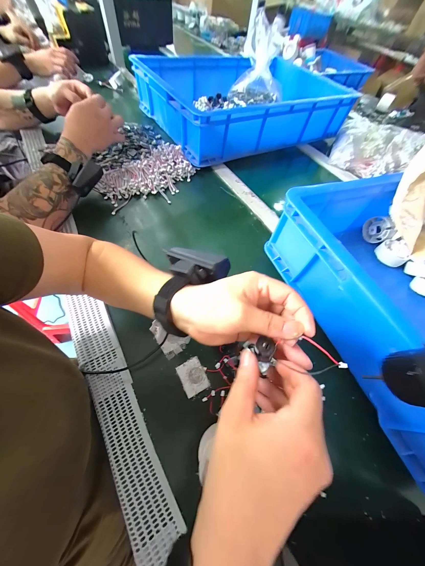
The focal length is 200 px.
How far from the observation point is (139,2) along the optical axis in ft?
3.325

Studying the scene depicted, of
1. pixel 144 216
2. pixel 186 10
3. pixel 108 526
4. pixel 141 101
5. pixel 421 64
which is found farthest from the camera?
pixel 186 10

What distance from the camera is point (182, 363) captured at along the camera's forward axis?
0.303 m

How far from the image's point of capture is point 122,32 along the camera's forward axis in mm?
1010

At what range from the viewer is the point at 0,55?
1.993ft

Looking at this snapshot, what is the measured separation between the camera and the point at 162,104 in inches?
20.96

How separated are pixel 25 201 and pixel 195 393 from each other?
0.427 metres

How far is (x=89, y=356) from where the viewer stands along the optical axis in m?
0.297

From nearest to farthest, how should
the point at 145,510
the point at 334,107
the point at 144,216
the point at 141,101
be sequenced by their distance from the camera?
1. the point at 145,510
2. the point at 144,216
3. the point at 334,107
4. the point at 141,101

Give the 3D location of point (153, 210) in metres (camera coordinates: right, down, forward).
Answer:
(-0.141, -0.174, 0.475)

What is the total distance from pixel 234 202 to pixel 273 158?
1.030ft

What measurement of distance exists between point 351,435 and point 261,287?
0.273 metres

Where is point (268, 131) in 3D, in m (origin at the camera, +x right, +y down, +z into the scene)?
(0.157, -0.423, 0.555)

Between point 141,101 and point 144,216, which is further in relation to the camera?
point 141,101

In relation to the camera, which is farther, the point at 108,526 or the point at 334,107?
the point at 334,107

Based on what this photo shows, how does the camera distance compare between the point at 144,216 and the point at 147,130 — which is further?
the point at 147,130

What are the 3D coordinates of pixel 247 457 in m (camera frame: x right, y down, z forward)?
(0.020, 0.101, 0.114)

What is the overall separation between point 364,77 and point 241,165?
38.09 inches

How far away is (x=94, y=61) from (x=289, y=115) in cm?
95.1

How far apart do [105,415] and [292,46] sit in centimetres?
142.8

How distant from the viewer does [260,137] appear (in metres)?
0.558

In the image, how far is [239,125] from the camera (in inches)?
19.26

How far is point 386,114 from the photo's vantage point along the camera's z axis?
845 millimetres
